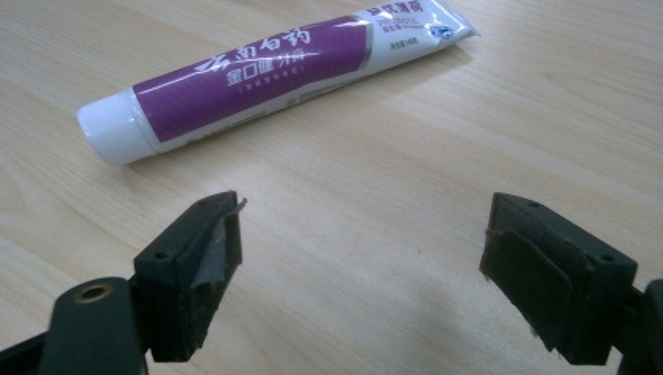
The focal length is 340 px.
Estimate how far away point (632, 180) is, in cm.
15.2
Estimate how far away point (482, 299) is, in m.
0.128
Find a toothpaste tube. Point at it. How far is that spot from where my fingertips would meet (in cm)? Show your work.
Where the fingertips would meet: pixel (357, 207), depth ≈ 11.2 cm
Toothpaste tube: pixel (269, 74), depth ≈ 15.0 cm
Ahead = object depth − fingertip depth = 15.0 − 11.2 = 3.8 cm
Right of the fingertips ≈ -3.6 cm
Down from the fingertips ≈ -5.6 cm
Distance = √(ahead² + right² + down²) = √(3.8² + (-3.6)² + (-5.6)²) = 7.7 cm
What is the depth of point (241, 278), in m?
0.133
